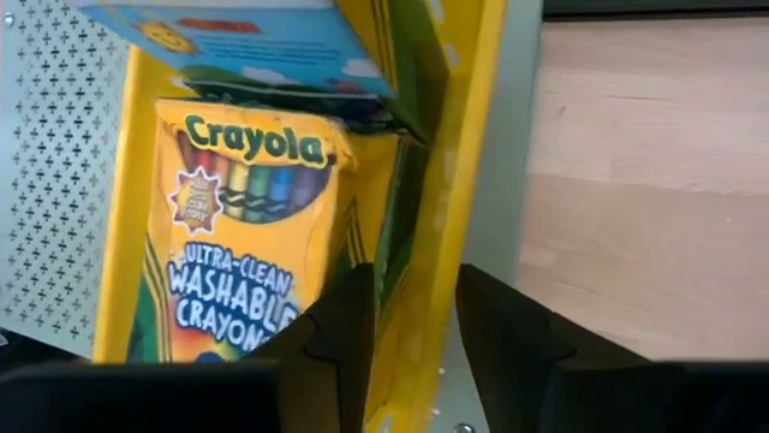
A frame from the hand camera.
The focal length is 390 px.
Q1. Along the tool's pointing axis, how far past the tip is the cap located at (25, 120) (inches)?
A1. I can't spot any cap.

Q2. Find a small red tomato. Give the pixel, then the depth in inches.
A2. No small red tomato in view, so I can't say.

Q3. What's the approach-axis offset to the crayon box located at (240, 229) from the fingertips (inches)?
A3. 0.4 in along the approach axis.

